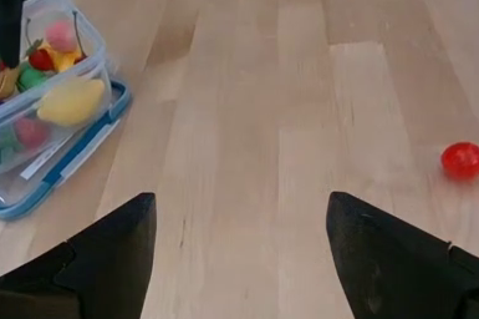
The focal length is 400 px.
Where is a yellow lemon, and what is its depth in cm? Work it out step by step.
Position in the image: (72, 100)
Endpoints: (38, 111), (102, 95)
Apparent size = √((102 - 38)² + (111 - 95)²) = 66 px
Actual size ≈ 5.4 cm
Distance = focal length × actual size / apparent size = 400 × 5.4 / 66 = 32.7 cm
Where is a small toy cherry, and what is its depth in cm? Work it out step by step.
Position in the image: (464, 157)
Endpoints: (476, 145), (476, 176)
Apparent size = 176 - 145 = 31 px
Actual size ≈ 1.9 cm
Distance = focal length × actual size / apparent size = 400 × 1.9 / 31 = 24.5 cm
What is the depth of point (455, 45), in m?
0.340
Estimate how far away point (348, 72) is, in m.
0.347
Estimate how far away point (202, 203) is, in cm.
29.1
